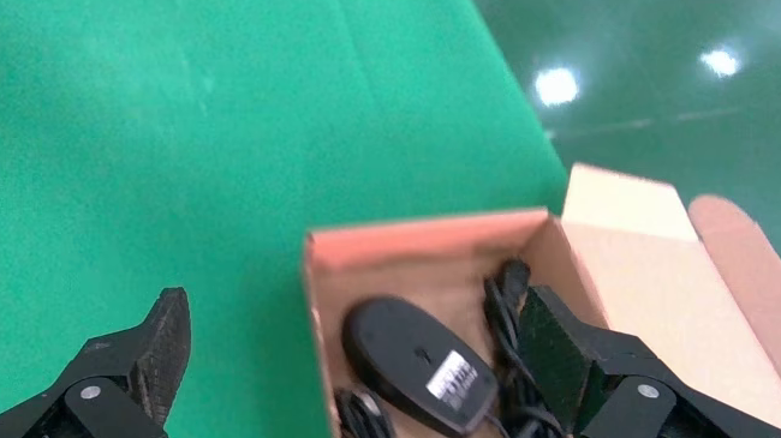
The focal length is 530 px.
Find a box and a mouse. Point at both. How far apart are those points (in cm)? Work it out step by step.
Box: pixel (413, 239), depth ≈ 36.4 cm
Mouse: pixel (421, 364), depth ≈ 33.8 cm
Gap in the image plane ≈ 8.2 cm
Depth gap = 36.4 − 33.8 = 2.6 cm
Distance = √(gap in the image plane² + depth gap²) = √(8.2² + 2.6²) = 8.6 cm
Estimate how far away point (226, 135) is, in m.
0.440
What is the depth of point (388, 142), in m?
0.457
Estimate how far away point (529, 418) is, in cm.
33.1
